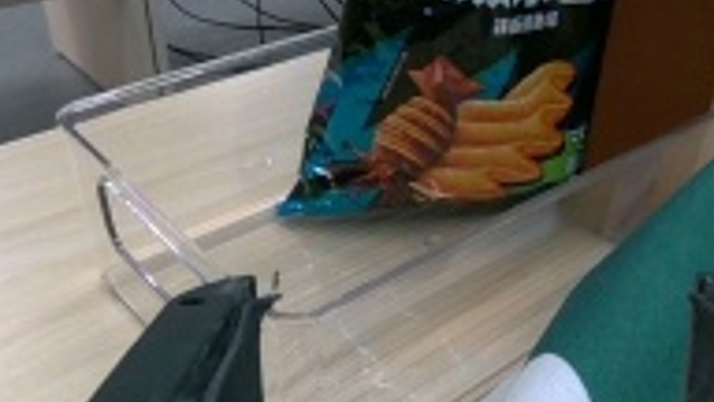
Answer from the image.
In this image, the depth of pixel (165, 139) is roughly 44.8 cm.
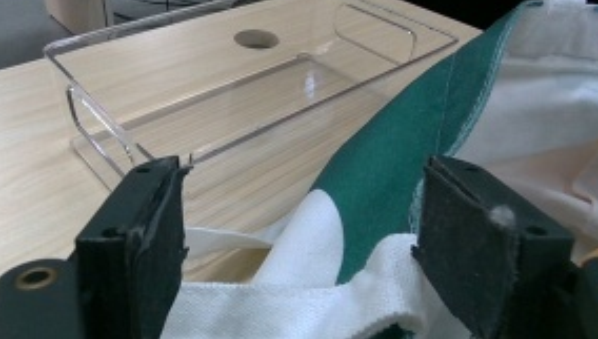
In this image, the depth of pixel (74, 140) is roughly 32.9 cm.
